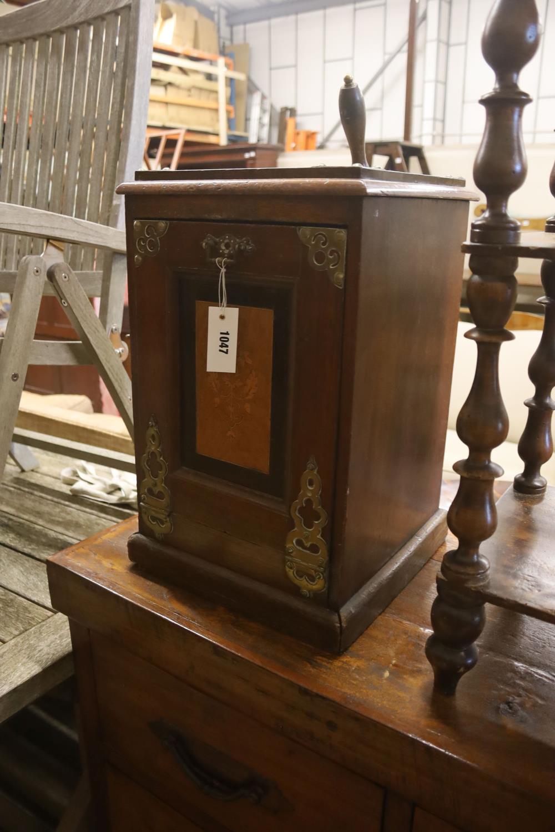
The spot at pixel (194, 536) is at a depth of 87.7cm.
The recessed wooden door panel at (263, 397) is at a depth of 79.3cm.
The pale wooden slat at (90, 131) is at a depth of 132.7cm.
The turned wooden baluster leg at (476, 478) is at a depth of 69.9cm.
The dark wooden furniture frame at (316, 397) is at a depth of 75.9cm.
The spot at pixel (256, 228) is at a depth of 75.1cm.
